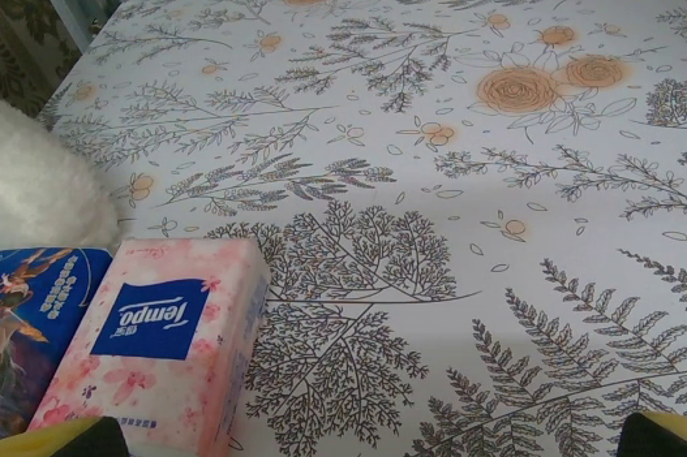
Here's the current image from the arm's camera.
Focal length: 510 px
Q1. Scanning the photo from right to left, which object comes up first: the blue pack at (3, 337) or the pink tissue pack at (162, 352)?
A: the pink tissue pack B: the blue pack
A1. A

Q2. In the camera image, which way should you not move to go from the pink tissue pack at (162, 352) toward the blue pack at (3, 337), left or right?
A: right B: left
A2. A

